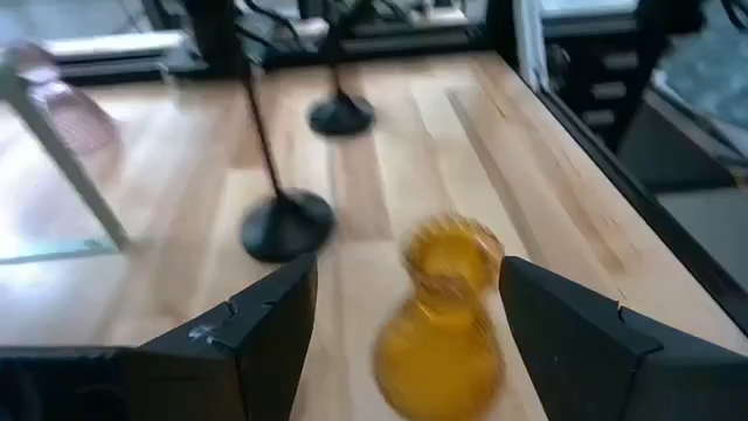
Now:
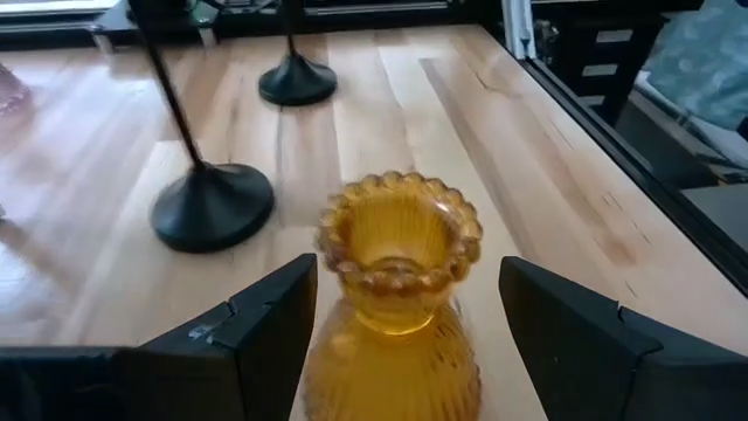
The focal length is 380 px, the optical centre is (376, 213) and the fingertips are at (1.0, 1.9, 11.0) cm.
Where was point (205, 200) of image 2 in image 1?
[281, 220]
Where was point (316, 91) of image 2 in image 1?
[358, 123]
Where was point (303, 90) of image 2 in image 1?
[348, 122]
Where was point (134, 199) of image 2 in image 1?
[222, 219]
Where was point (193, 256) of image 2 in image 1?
[274, 265]
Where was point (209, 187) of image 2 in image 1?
[285, 210]
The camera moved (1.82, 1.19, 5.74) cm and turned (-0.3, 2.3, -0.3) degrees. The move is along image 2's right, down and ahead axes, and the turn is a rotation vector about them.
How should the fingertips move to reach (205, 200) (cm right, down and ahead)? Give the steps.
Match in image 1: (281, 220)
Lens distortion: small
With the camera's turn undone = (281, 220) rotated by (0.3, -2.3, 0.3) degrees = (265, 218)
Parallax in x = 265 - 205 = 60 px
Pixels from centre = 265 - 376 = -111 px
Depth = (focal length * move right - pixels from centre * move ahead) / parallax = (380 * 1.82 - (-111) * 5.74) / 60 = (691.6 - (-637.14)) / 60 = 1328.74 / 60 = 22.1 cm
Right of the camera = (x - centre x) * depth / focal length = (205 - 376) * 22.1 / 380 = -9.9 cm
Down from the camera = (y - centre y) * depth / focal length = (200 - 213) * 22.1 / 380 = -0.8 cm
From the fingertips = (right, down, depth) - fingertips = (-9.9, -0.8, 22.1) - (1.0, 1.9, 11.0) = (-10.9, -2.7, 11.1) cm
Between the fingers? no
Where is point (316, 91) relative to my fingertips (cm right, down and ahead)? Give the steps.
Match in image 1: (358, 123)
Lens distortion: small
With the camera's turn undone = (358, 123) rotated by (0.3, -2.3, 0.3) degrees = (343, 121)
Parallax in y = 121 - 91 = 30 px
Pixels from centre = 121 - 213 = -92 px
Depth = (focal length * move down - pixels from centre * move ahead) / parallax = (380 * 1.19 - (-92) * 5.74) / 30 = (452.2 - (-528.08)) / 30 = 980.28 / 30 = 32.7 cm
Right of the camera = (x - centre x) * depth / focal length = (316 - 376) * 32.7 / 380 = -5.2 cm
Down from the camera = (y - centre y) * depth / focal length = (91 - 213) * 32.7 / 380 = -10.5 cm
From the fingertips = (right, down, depth) - fingertips = (-5.2, -10.5, 32.7) - (1.0, 1.9, 11.0) = (-6.2, -12.4, 21.7) cm
Between the fingers? no
